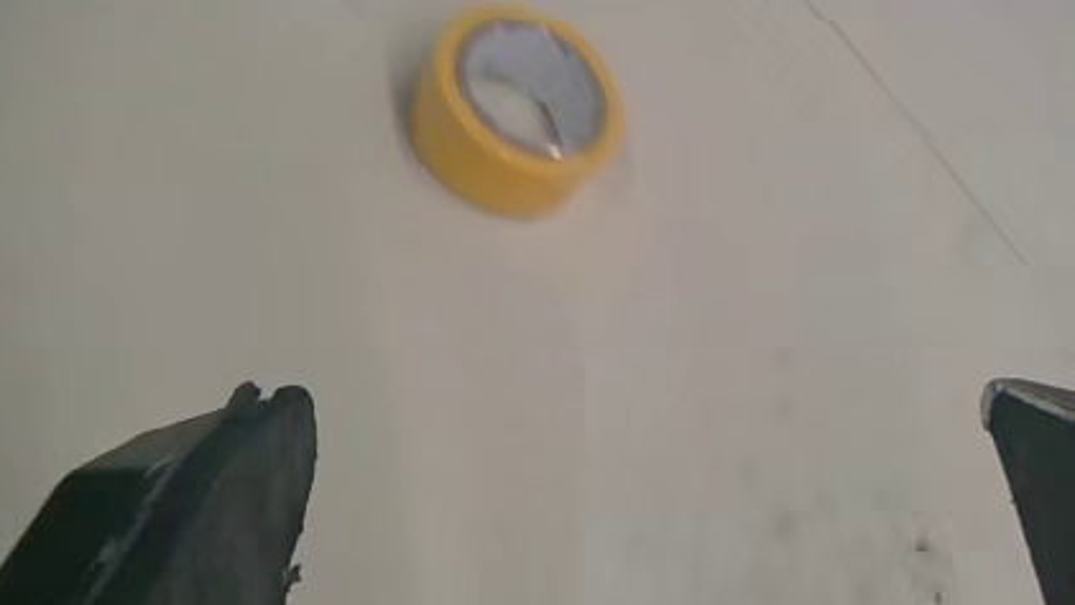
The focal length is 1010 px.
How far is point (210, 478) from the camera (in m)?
0.07
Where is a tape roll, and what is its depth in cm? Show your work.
Pixel: (519, 113)
Opposite edges: (441, 39), (584, 182)
Size in pixels = sqrt((584 - 441)^2 + (182 - 39)^2) = 202 px
Physical size: about 4.3 cm
Distance = focal length * physical size / size in pixels = 1010 * 4.3 / 202 = 21.5 cm
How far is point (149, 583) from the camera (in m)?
0.06
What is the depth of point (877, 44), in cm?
33.7
